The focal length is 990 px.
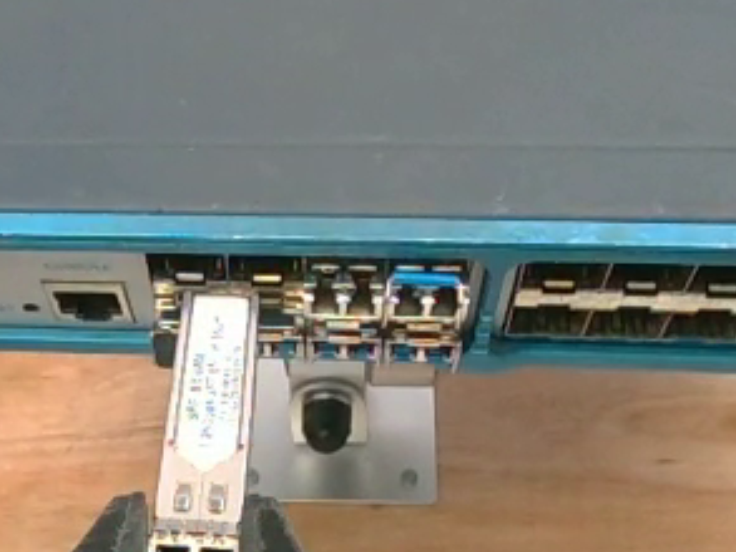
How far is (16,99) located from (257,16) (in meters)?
0.049

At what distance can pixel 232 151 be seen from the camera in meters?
0.176

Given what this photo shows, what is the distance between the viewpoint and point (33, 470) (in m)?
0.467

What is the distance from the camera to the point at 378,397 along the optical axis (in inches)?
19.20

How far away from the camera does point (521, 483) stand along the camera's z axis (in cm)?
46.1

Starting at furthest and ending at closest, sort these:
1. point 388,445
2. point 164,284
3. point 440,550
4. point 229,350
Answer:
point 388,445 → point 440,550 → point 164,284 → point 229,350

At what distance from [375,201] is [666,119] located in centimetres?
5.4

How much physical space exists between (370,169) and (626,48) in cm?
5.5

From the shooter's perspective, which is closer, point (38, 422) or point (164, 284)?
point (164, 284)

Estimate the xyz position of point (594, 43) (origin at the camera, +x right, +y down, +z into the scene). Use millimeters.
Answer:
(41, -42, 193)

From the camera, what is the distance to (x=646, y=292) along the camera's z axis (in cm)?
18.3

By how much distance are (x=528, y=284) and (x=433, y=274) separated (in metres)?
0.022

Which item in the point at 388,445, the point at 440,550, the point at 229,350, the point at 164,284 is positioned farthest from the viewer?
the point at 388,445

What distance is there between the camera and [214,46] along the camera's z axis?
0.630 feet

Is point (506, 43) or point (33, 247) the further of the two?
point (506, 43)

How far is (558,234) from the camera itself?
167mm

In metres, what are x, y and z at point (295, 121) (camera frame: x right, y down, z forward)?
(-0.013, -0.027, 0.181)

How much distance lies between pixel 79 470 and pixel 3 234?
0.329 meters

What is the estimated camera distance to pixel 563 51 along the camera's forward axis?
0.630 feet

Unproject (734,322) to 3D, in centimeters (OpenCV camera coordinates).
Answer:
(6.8, 0.9, 19.3)

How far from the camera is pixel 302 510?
453 millimetres

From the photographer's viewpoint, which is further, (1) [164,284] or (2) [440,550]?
(2) [440,550]
